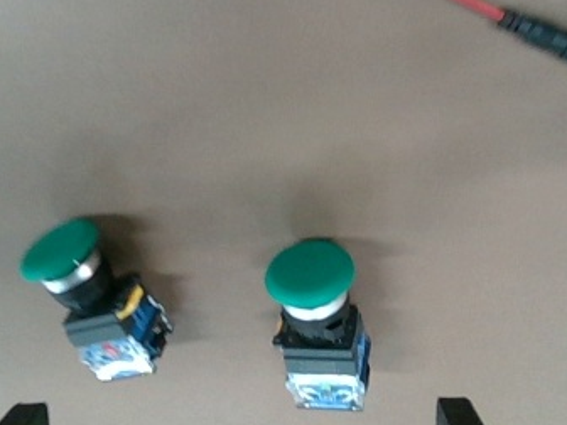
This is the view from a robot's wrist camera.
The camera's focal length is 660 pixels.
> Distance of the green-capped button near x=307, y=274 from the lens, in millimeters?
274
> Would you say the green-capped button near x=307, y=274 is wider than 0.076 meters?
Nope
